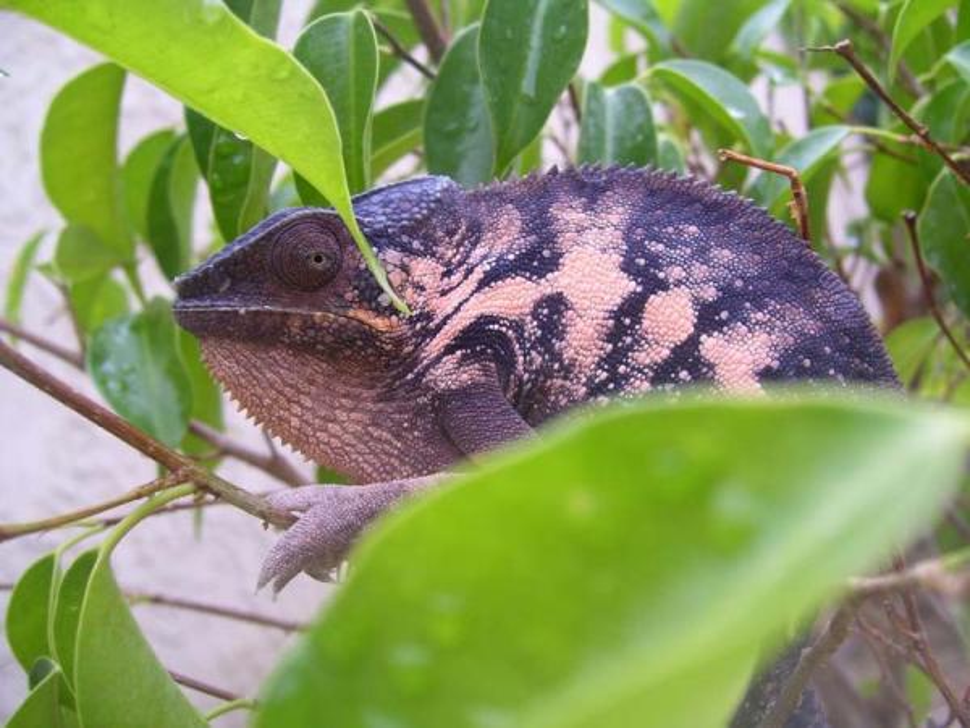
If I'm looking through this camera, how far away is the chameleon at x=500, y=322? Somewhere near 21.5 cm.
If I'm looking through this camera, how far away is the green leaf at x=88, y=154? Somewhere near 25.6 cm.
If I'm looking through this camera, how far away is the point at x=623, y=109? Somewhere near 24.1 cm.
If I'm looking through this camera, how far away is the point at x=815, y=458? Somewhere near 11.5 cm.
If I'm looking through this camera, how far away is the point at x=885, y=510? Somewhere near 11.1 cm.
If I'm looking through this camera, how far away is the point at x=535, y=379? Somewhere near 21.4 cm.
